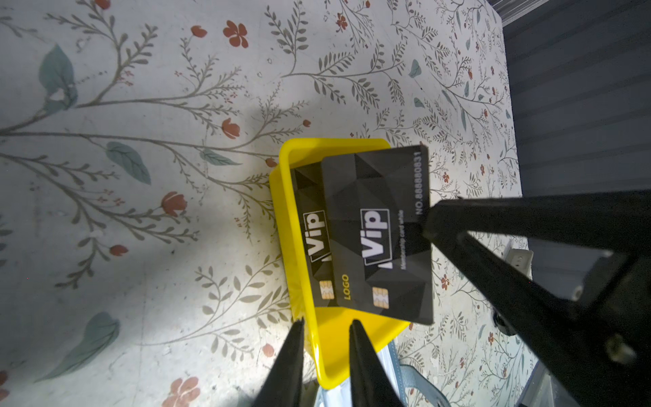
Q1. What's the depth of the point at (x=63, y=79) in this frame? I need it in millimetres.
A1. Approx. 101 millimetres

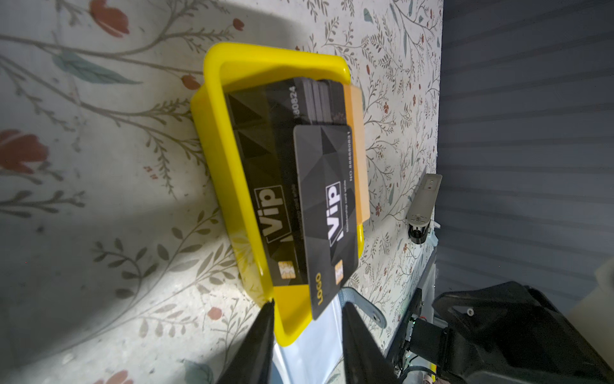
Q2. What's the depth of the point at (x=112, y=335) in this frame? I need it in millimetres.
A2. Approx. 88 millimetres

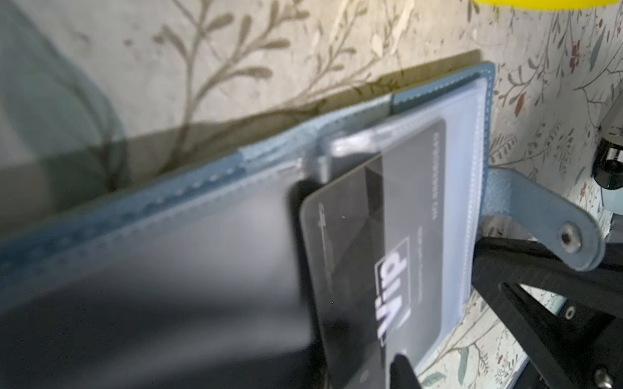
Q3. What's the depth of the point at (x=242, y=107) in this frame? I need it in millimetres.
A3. Approx. 68 millimetres

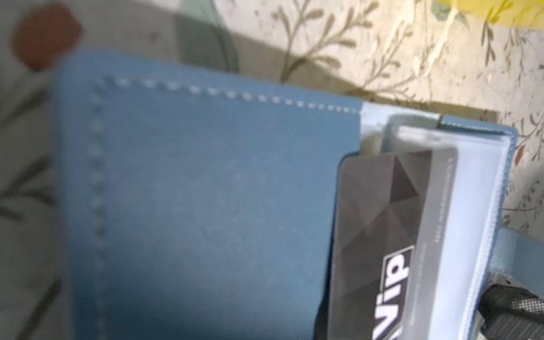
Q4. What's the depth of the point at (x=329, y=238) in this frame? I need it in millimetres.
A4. Approx. 82 millimetres

